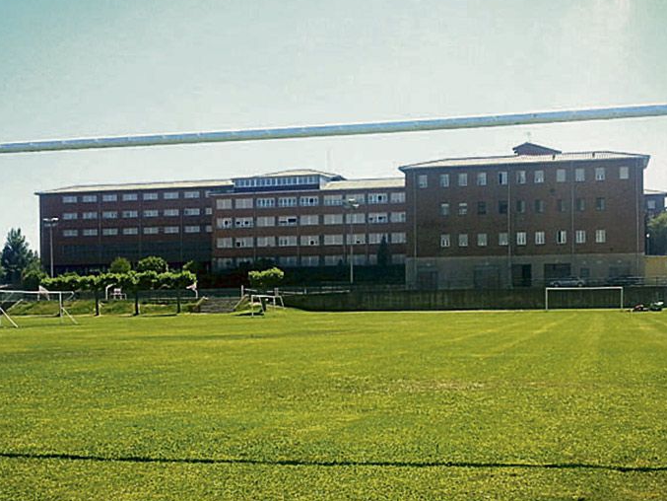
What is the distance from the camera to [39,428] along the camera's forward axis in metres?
10.0

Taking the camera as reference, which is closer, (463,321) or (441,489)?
(441,489)

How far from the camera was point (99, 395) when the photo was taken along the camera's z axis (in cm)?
1321

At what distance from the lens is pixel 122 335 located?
32.7m

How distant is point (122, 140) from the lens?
33.0 feet

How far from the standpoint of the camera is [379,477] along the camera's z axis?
730 centimetres

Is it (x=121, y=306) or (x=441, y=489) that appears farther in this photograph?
(x=121, y=306)

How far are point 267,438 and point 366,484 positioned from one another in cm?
241

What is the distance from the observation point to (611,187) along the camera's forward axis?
249 feet

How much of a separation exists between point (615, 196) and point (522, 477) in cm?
7345

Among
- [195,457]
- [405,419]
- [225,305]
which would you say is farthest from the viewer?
[225,305]

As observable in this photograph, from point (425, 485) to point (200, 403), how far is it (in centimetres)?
589

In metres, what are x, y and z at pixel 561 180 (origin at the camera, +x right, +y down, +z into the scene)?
(22.86, -6.98, 77.46)

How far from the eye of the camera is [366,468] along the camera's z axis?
25.2 ft

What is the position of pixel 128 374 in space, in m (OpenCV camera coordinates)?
(-4.54, 2.74, 16.60)

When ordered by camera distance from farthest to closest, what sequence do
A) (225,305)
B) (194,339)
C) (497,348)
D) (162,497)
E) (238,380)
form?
1. (225,305)
2. (194,339)
3. (497,348)
4. (238,380)
5. (162,497)

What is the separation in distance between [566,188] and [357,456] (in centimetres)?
7324

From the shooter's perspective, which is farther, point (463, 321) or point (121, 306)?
point (121, 306)

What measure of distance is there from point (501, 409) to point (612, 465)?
3381 millimetres

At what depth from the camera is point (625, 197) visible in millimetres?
75499

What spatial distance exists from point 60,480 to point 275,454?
89.6 inches

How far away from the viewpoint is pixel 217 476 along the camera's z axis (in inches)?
291

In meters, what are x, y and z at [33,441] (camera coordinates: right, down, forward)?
(-3.69, 2.35, 9.18)
